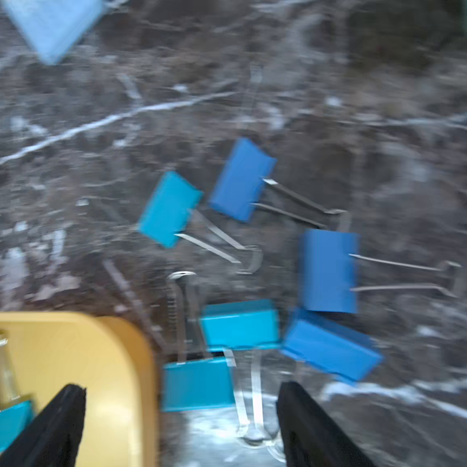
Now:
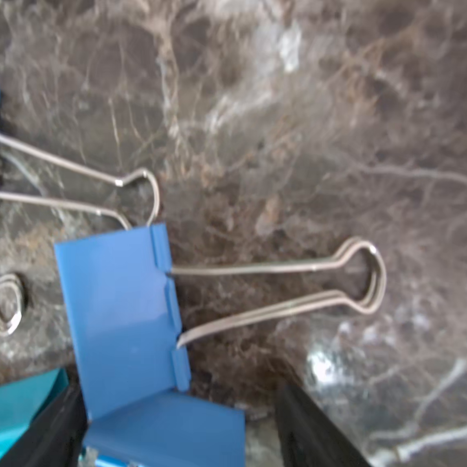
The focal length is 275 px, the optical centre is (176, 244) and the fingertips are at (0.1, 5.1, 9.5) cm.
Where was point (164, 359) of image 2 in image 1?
[344, 295]
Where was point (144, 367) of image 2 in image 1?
[335, 296]
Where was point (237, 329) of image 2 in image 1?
[380, 293]
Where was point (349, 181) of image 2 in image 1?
[445, 234]
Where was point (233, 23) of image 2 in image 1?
[393, 157]
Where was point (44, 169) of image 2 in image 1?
[287, 199]
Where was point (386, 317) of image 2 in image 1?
[461, 304]
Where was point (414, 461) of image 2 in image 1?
out of view
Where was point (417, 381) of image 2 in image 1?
out of view
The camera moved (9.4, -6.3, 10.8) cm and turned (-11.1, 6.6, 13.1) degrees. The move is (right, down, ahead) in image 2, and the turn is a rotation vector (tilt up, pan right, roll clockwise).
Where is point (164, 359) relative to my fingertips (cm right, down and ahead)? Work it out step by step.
Match in image 1: (344, 295)
Lens distortion: small
Without the rotation = (344, 295) rotated by (11.1, -6.6, -13.1) degrees = (304, 207)
Parallax in y = 207 - 359 = -152 px
Pixels from centre = 207 - 244 = -37 px
Depth = (focal length · move down - pixels from centre · move ahead) / parallax = (275 · (-6.3) - (-37) · 10.8) / (-152) = (-1732.5 - (-399.6)) / (-152) = -1332.9 / (-152) = 8.8 cm
Right of the camera ≈ -0.4 cm
Down from the camera ≈ 3.4 cm
From the fingertips = (right, down, depth) - fingertips = (-0.4, 3.4, 8.8) - (0.1, 5.1, 9.5) = (-0.5, -1.7, -0.7) cm
Would the fingertips close on that exact spot? maybe
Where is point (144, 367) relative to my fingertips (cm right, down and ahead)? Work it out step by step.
Match in image 1: (335, 296)
Lens distortion: small
Without the rotation = (335, 296) rotated by (11.1, -6.6, -13.1) degrees = (296, 210)
Parallax in y = 210 - 367 = -157 px
Pixels from centre = 210 - 244 = -34 px
Depth = (focal length · move down - pixels from centre · move ahead) / parallax = (275 · (-6.3) - (-34) · 10.8) / (-157) = (-1732.5 - (-367.2)) / (-157) = -1365.3 / (-157) = 8.7 cm
Right of the camera ≈ -1.0 cm
Down from the camera ≈ 3.6 cm
From the fingertips = (right, down, depth) - fingertips = (-1.0, 3.6, 8.7) - (0.1, 5.1, 9.5) = (-1.1, -1.5, -0.8) cm
Would the fingertips close on that exact spot? maybe
